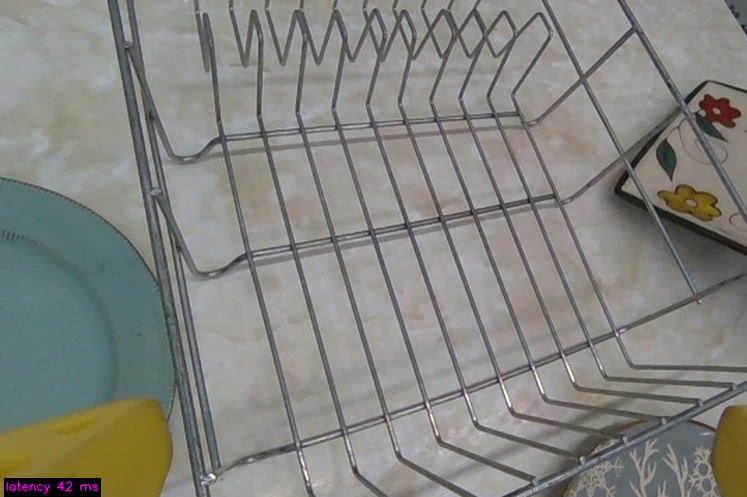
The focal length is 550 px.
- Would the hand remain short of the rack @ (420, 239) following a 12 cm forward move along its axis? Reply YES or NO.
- YES
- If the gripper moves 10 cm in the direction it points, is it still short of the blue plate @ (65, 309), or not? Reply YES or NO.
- YES
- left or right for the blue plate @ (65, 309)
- left
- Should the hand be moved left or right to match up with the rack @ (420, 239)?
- left
